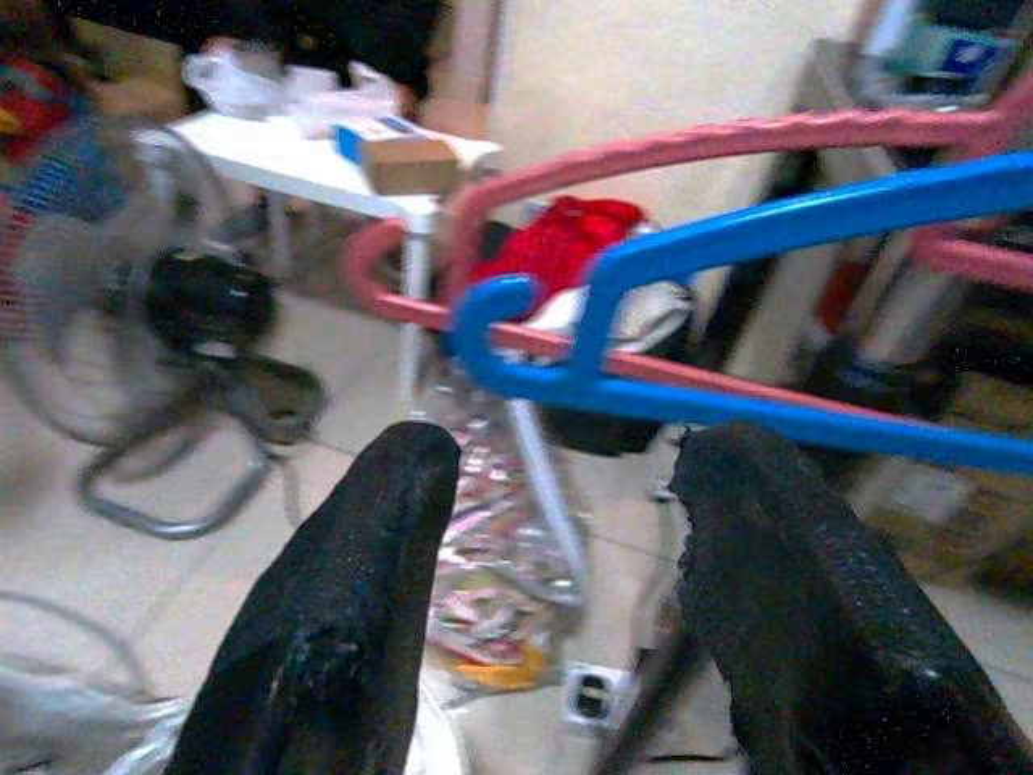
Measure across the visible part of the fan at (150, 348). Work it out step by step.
Physical span ≈ 56.8 cm
Endpoints: (44, 142), (235, 512)
Apparent span = √((235 − 44)² + (512 − 142)²) = 416 px
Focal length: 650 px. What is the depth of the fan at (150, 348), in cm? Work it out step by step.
Depth = focal length × physical span / apparent span = 650 × 56.8 / 416 = 88.8 cm
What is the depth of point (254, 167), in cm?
107.7
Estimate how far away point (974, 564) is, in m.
1.041
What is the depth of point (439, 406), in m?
1.038
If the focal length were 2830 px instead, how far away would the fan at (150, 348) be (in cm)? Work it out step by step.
Depth = focal length × physical span / apparent span = 2830 × 56.8 / 416 = 386.4 cm
